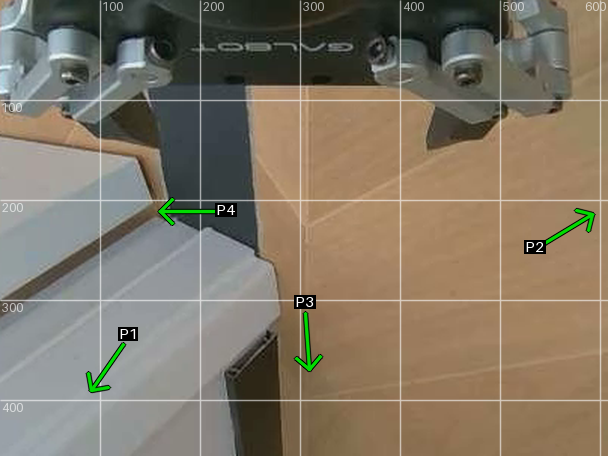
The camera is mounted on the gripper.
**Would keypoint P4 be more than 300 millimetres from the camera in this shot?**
Yes.

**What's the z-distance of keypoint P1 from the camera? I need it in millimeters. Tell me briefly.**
Close to 503 millimetres.

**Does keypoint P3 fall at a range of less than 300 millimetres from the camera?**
No.

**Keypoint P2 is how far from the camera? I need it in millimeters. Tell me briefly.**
Looks like 411 millimetres.

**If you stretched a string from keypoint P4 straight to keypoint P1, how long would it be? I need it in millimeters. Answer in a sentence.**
I'd say 258 millimetres.

